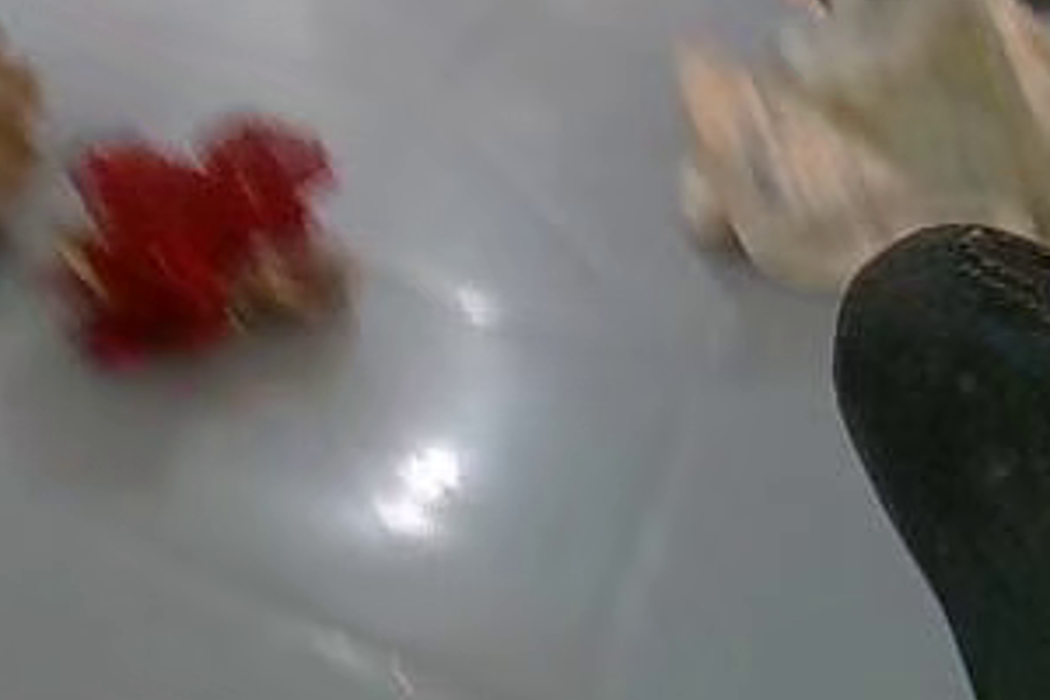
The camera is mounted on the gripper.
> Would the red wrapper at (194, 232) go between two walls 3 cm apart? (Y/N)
N
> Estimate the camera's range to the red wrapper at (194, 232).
33.1 cm
